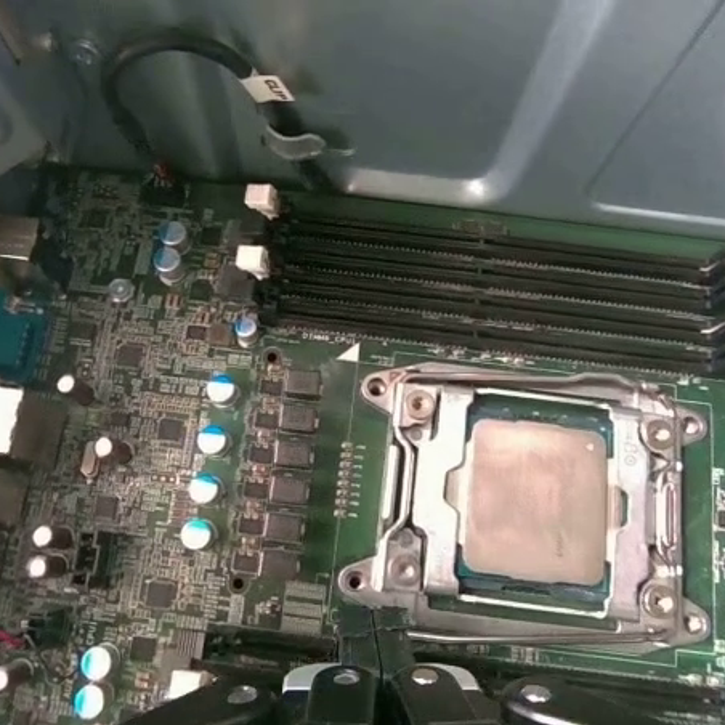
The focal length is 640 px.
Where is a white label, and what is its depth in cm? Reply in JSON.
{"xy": [263, 87], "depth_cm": 16.5}
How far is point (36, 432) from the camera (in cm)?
17.0
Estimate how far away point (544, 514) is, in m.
0.17
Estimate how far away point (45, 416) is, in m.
0.17
